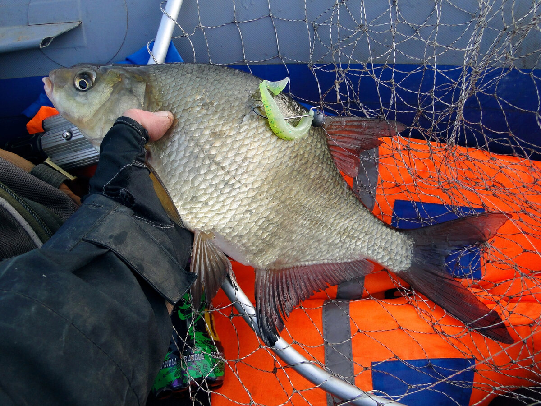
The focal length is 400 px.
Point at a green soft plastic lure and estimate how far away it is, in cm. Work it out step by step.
Location: (277, 114)
Opposite edges: (262, 81), (298, 137)
Size in pixels = sqrt((298 - 262)**2 + (137 - 81)**2) = 67 px
Physical size ~ 5.2 cm
Depth = focal length * physical size / size in pixels = 400 * 5.2 / 67 = 31.0 cm
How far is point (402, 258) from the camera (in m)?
0.372
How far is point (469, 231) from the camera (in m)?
0.360
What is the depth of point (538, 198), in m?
0.442
